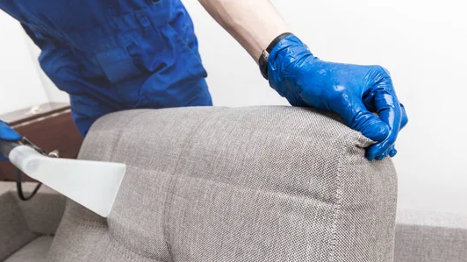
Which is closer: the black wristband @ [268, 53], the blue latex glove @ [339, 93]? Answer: the blue latex glove
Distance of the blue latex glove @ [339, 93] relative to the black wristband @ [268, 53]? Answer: about 12 cm
